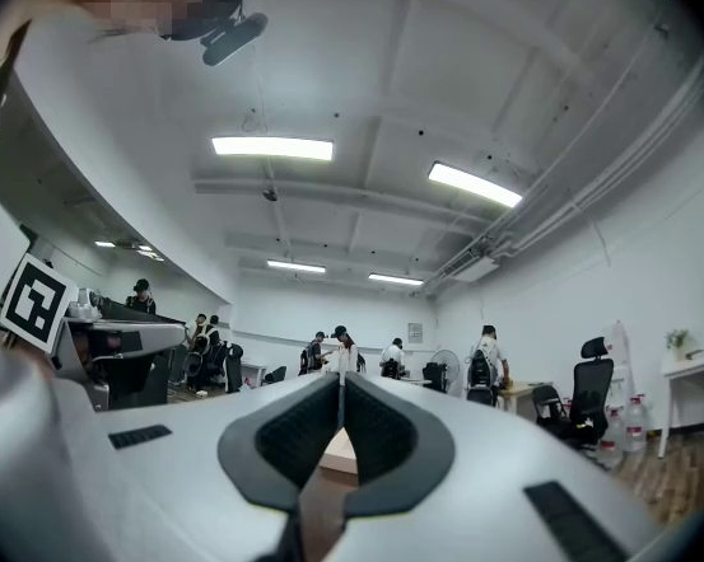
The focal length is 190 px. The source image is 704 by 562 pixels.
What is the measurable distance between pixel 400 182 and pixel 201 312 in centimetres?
572.4

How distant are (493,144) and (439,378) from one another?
15.652ft

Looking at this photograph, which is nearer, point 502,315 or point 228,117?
point 228,117

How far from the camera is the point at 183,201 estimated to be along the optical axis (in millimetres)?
2443

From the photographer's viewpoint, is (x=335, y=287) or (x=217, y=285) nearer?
(x=217, y=285)

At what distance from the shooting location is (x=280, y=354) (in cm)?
454.9

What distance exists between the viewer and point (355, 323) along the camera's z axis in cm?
508.9

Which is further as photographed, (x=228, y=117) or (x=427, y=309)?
(x=427, y=309)

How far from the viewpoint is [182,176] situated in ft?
7.37

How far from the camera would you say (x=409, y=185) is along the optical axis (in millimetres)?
2786

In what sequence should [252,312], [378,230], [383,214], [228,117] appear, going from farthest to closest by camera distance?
[252,312] → [378,230] → [383,214] → [228,117]

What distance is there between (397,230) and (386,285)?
195.4 centimetres

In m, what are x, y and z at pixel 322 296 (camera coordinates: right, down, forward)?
(-0.799, 0.439, 5.211)

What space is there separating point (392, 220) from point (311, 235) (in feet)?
5.65

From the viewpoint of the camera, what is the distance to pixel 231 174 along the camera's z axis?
8.525ft

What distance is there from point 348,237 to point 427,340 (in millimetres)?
3627

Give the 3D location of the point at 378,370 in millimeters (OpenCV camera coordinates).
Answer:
(709, 2335, 4743)

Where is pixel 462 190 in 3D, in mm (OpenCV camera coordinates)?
(1757, -1428, 2663)

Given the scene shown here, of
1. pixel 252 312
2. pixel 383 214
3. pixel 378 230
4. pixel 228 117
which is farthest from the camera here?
pixel 252 312

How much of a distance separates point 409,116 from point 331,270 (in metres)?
3.82

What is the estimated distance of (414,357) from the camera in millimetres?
4978

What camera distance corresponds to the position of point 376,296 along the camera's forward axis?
17.789ft

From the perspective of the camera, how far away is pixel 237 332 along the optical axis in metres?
4.55
